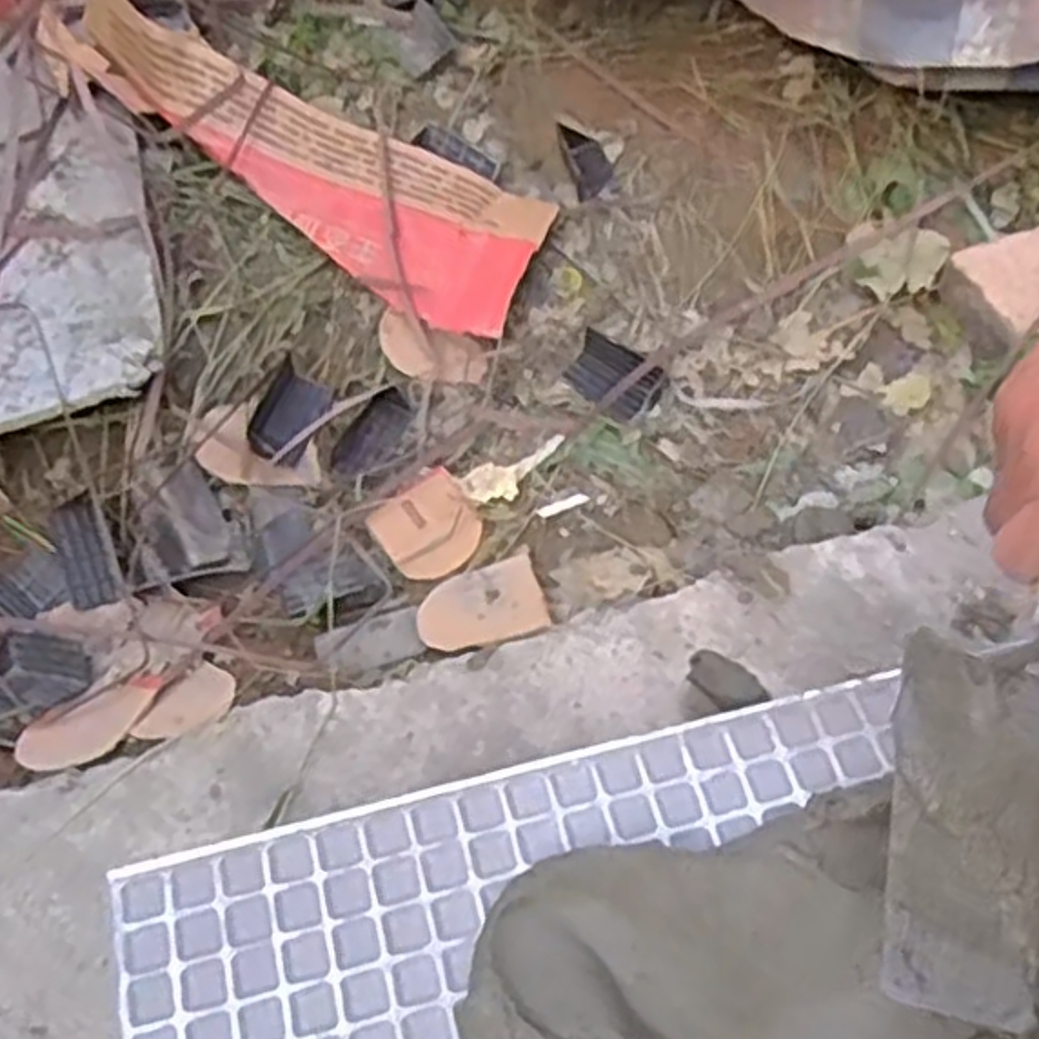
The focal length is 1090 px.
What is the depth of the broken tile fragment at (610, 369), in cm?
94.7
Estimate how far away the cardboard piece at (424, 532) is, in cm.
89.7
